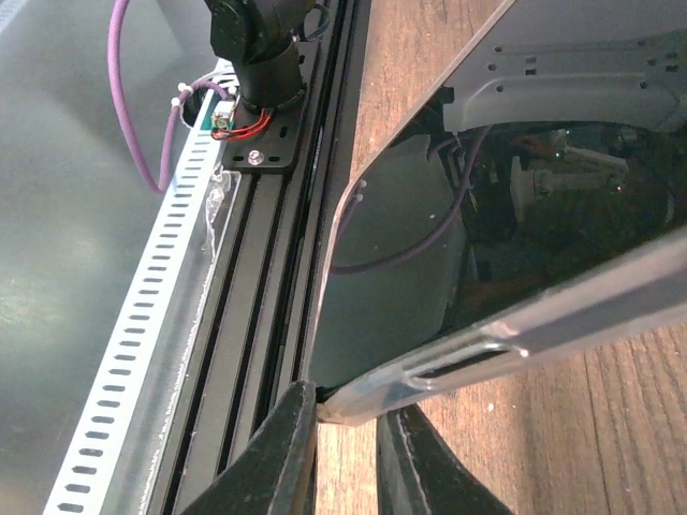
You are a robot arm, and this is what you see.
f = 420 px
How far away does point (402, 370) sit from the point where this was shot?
6.4 cm

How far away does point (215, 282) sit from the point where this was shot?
34.2 cm

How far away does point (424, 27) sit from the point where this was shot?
48.3 cm

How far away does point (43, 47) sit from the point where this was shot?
54.3 cm

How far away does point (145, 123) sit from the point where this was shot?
44.9 cm

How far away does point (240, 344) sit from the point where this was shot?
31.5 cm

